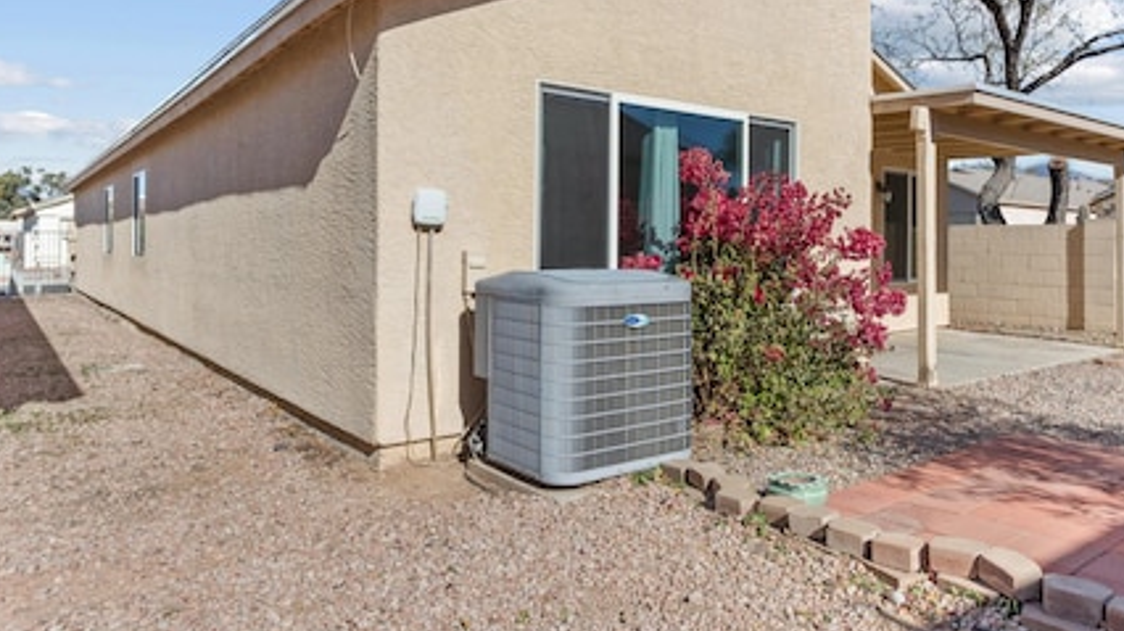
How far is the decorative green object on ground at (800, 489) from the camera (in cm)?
469.7
